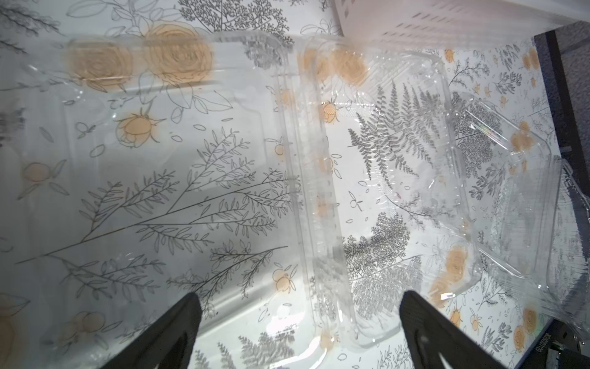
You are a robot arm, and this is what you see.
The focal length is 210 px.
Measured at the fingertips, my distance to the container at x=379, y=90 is 0.200 metres.
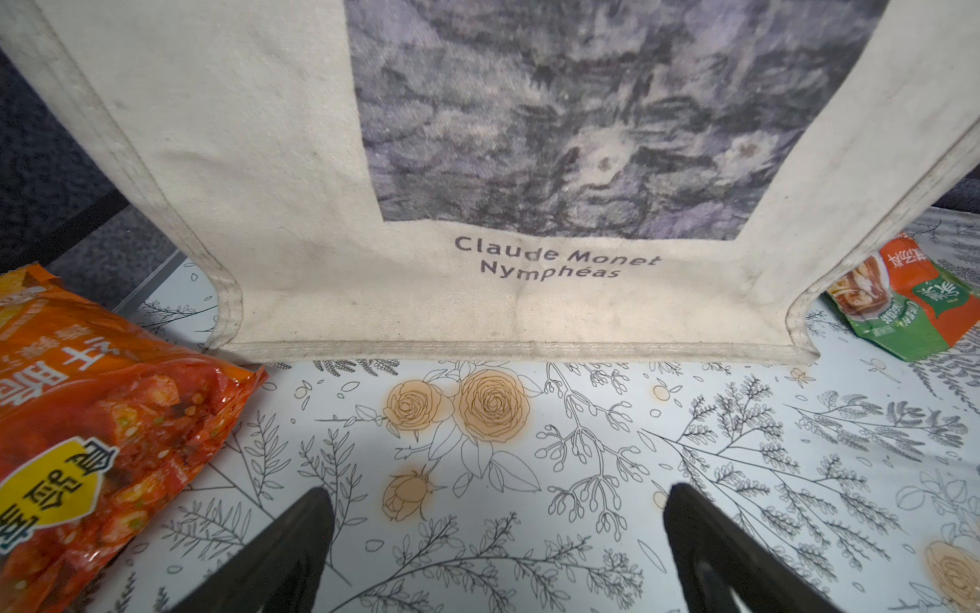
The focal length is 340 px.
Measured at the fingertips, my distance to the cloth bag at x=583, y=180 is 0.109 metres.
